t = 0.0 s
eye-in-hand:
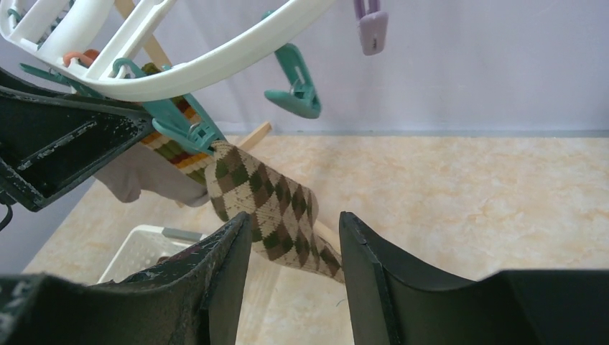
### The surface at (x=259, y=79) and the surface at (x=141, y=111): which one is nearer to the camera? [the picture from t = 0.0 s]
That's the surface at (x=141, y=111).

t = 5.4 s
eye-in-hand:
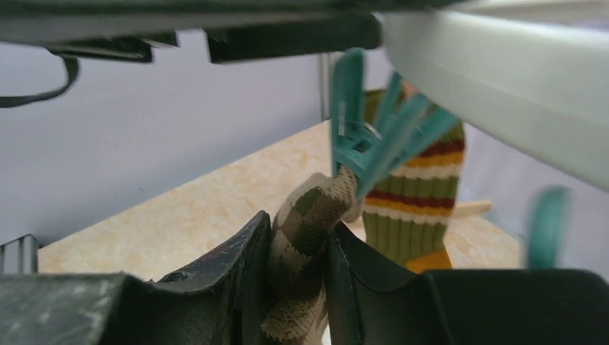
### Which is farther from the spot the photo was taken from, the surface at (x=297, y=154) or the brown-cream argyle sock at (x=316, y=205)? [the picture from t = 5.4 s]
The surface at (x=297, y=154) is the farther one.

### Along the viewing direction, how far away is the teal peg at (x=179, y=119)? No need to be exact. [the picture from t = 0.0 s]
0.20 meters or so.

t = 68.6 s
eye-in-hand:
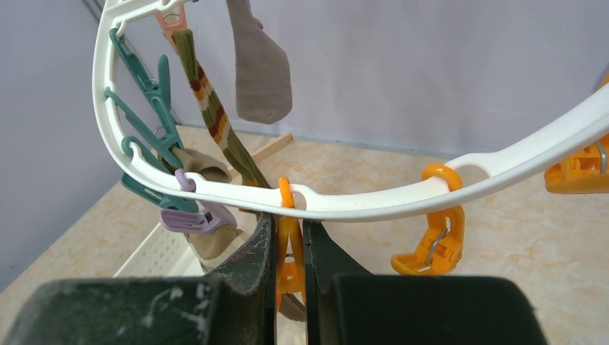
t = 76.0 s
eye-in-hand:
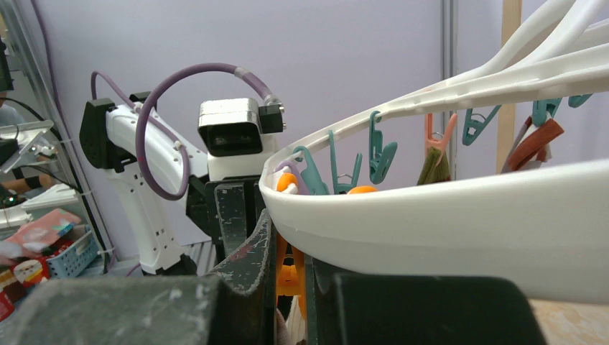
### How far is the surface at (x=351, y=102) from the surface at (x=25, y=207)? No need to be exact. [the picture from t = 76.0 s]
Close to 1.13 meters.

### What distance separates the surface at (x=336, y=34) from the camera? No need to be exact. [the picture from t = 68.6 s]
It's 0.54 meters away.

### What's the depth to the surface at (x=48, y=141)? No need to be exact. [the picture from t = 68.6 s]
Depth: 0.70 meters.

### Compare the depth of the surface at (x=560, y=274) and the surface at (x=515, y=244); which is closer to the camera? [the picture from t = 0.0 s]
The surface at (x=560, y=274) is the nearer one.

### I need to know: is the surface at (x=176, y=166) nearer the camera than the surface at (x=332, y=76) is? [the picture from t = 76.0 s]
yes

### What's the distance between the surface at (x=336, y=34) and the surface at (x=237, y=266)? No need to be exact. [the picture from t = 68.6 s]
About 0.53 meters.

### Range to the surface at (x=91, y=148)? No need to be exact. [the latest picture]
0.48 meters, roughly.

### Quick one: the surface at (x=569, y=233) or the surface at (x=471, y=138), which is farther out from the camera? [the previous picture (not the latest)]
The surface at (x=471, y=138) is the more distant one.

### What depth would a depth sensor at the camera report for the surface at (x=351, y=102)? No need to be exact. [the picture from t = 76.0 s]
The camera is 0.86 meters from the surface at (x=351, y=102).

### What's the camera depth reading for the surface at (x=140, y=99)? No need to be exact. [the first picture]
That's 0.18 meters.

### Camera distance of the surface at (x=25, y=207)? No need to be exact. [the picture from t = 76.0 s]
It's 1.03 meters away.

